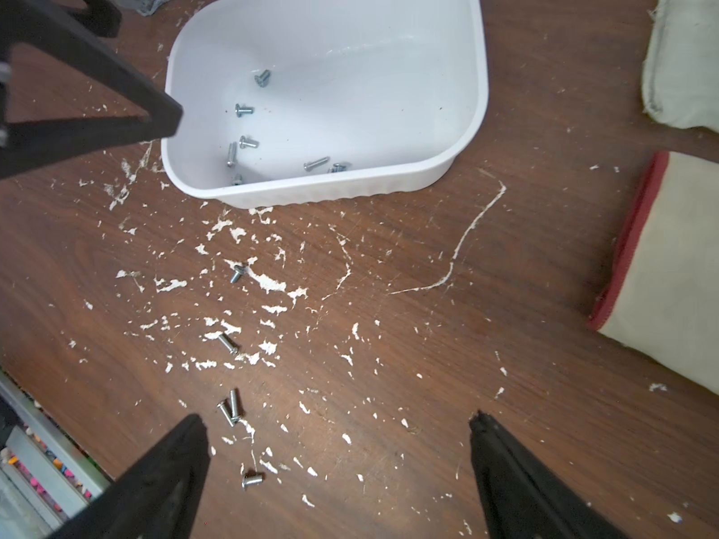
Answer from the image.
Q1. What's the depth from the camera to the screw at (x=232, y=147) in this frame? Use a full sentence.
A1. The screw at (x=232, y=147) appears at a camera distance of 11.8 inches.

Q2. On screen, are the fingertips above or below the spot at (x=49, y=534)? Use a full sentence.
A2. In the photo, the fingertips are above the spot at (x=49, y=534).

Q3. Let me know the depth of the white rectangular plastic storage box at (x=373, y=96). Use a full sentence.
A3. Looking through the camera, the white rectangular plastic storage box at (x=373, y=96) is about 10.8 inches away.

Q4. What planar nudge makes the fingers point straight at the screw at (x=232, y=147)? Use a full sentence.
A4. The in-plane displacement between the gripper axis and the screw at (x=232, y=147) amounts to 4.1 inches to the left and 1.9 inches up.

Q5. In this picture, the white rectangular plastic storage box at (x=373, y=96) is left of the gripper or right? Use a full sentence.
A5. To grasp the white rectangular plastic storage box at (x=373, y=96), the jaws have to slide right.

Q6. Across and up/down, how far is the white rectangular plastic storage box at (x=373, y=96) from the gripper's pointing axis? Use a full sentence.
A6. The in-plane displacement from the gripper axis to the white rectangular plastic storage box at (x=373, y=96) amounts to 1.3 inches to the right and 3.6 inches up.

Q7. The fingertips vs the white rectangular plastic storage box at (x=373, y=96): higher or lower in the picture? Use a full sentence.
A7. The fingertips are lower in the picture.

